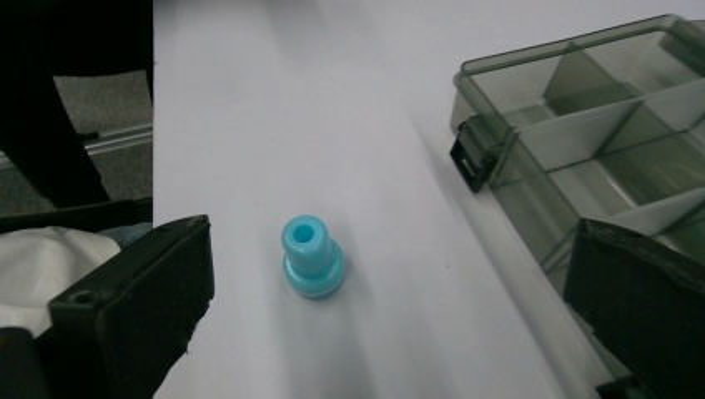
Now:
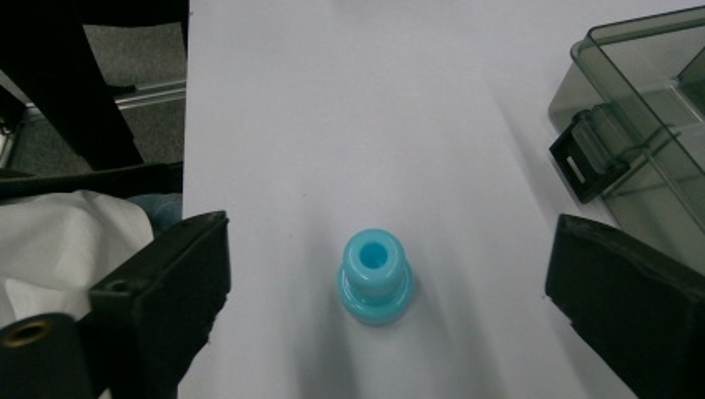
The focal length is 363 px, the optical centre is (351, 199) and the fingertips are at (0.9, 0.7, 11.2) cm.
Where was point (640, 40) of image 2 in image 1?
[503, 70]
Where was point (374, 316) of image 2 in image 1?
[312, 288]
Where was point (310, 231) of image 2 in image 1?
[261, 231]
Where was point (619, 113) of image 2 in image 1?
[485, 122]
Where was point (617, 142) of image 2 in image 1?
[486, 142]
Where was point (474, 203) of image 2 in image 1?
[394, 199]
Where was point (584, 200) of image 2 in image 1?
[475, 189]
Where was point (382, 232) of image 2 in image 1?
[311, 217]
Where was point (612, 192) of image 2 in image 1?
[495, 182]
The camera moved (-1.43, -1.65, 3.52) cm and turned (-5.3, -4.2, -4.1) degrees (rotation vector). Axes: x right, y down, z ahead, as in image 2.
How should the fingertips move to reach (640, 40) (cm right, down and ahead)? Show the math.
Match in image 1: (503, 70)
Lens distortion: small
Without the rotation = (503, 70) rotated by (5.3, 4.2, 4.1) degrees = (553, 39)
Shift in x = 553 - 640 = -87 px
Pixels from centre = 553 - 351 = 202 px
Depth = (focal length · move right - pixels from centre · move ahead) / shift = (363 · (-1.43) - 202 · 3.52) / (-87) = (-519.09 - 711.04) / (-87) = -1230.13 / (-87) = 14.1 cm
Right of the camera ≈ 11.4 cm
Down from the camera ≈ -6.2 cm
Offset = (right, down, depth) - fingertips = (11.4, -6.2, 14.1) - (0.9, 0.7, 11.2) = (10.5, -6.9, 2.9) cm
If I closed now, would that point be between the fingertips? no
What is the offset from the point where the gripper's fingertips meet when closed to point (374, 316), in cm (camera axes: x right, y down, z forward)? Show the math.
Match in image 1: (312, 288)
Lens distortion: small
Without the rotation = (312, 288) rotated by (5.3, 4.2, 4.1) degrees = (334, 251)
Shift in y = 251 - 316 = -65 px
Pixels from centre = 251 - 199 = 52 px
Depth = (focal length · move down - pixels from centre · move ahead) / shift = (363 · (-1.65) - 52 · 3.52) / (-65) = (-598.95 - 183.04) / (-65) = -781.99 / (-65) = 12.0 cm
Right of the camera = (x - centre x) · depth / focal length = (374 - 351) · 12.0 / 363 = 0.8 cm
Down from the camera = (y - centre y) · depth / focal length = (316 - 199) · 12.0 / 363 = 3.9 cm
Offset = (right, down, depth) - fingertips = (0.8, 3.9, 12.0) - (0.9, 0.7, 11.2) = (-0.1, 3.2, 0.8) cm
If I closed now, would that point be between the fingertips? no
